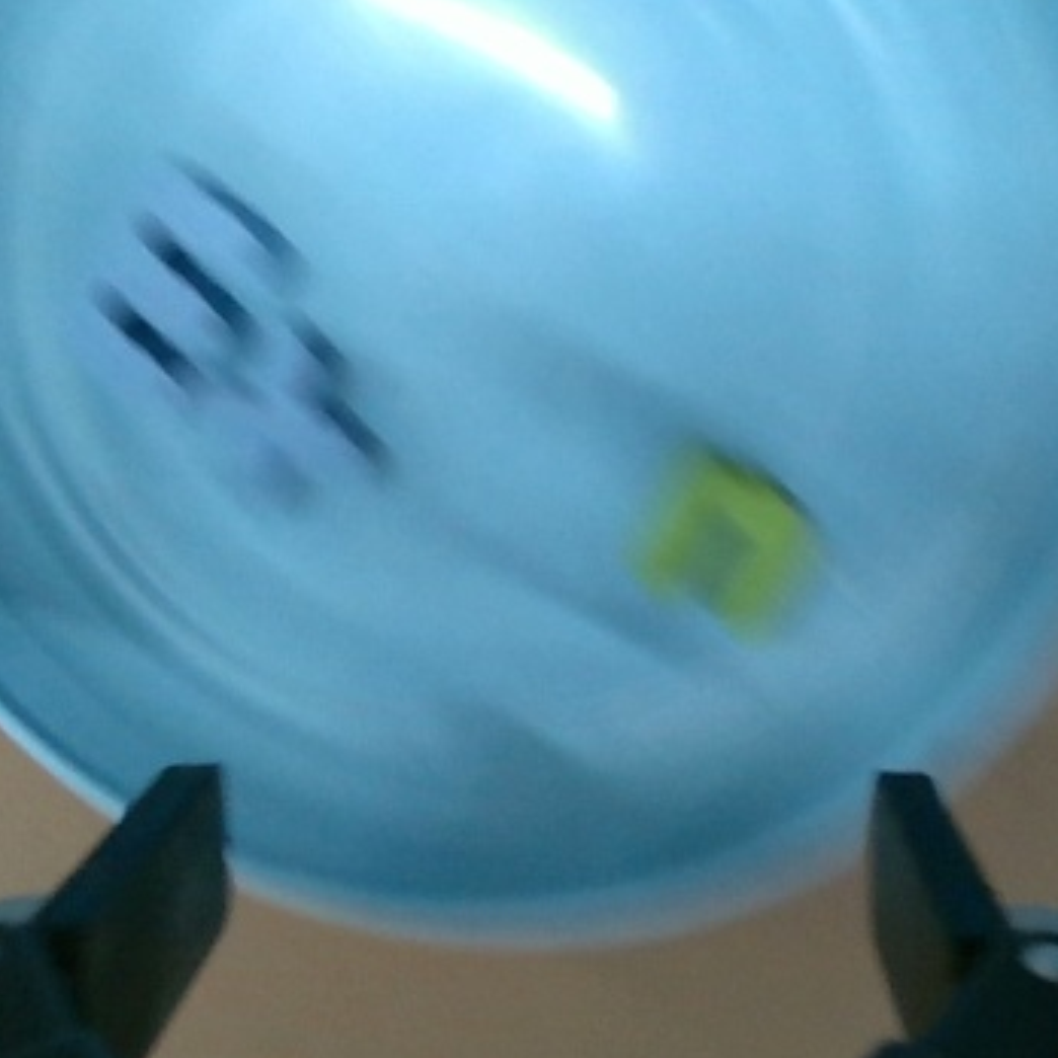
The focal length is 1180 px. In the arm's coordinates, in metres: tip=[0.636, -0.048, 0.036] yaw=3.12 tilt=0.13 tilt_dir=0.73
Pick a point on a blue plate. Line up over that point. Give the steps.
Blue plate: at (478, 190)
Where the gripper would land: (572, 755)
Gap right in the image ~ -0.013 m
Gap up in the image ~ 0.090 m
Image right, in the arm's axes = (cos(yaw), sin(yaw)) = (cos(3.12), sin(3.12)) = (-1.000, 0.022)
Image up, in the arm's axes = (-sin(yaw), cos(yaw)) = (-0.022, -1.000)
Move = gap right * image right + gap up * image up = -0.013 * (-1.000, 0.022) + 0.090 * (-0.022, -1.000) = (0.011, -0.090) m
Target = tip + move = (0.636, -0.048) + (0.011, -0.090) = (0.647, -0.138) m
Distance to move = sqrt(0.011**2 + (-0.090)**2) = 0.091 m
Already lined up (within 0.02 m)? 0.091 >= 0.02, so no
